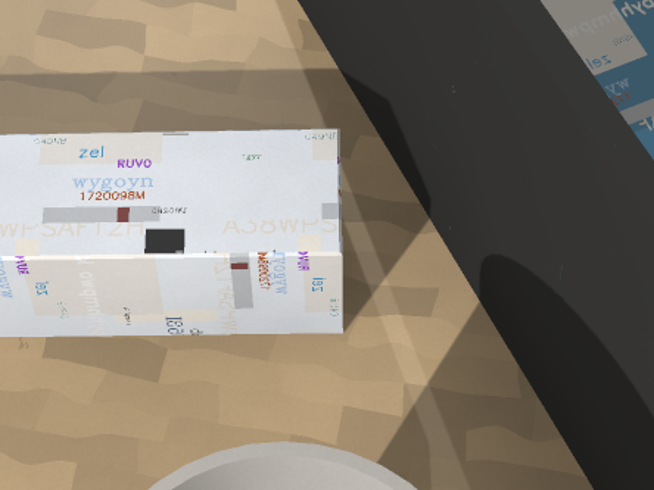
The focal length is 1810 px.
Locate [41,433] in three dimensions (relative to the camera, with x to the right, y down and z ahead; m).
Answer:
(-0.076, 0.051, 0.483)

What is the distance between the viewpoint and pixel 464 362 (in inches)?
19.46

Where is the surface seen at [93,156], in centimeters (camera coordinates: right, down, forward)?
(-6.3, -2.4, 48.3)

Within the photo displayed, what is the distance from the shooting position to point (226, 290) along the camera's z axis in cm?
48.0

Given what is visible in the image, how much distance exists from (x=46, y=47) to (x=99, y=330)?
10.7 centimetres

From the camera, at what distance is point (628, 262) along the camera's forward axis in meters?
0.395

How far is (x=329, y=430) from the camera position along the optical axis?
0.483 metres

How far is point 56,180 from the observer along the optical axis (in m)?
0.479

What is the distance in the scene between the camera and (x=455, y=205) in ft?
1.617

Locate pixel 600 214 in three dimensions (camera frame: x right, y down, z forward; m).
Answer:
(0.060, -0.007, 0.399)

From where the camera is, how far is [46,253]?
1.530 feet

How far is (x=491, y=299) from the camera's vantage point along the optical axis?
0.495 meters

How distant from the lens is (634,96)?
0.490m
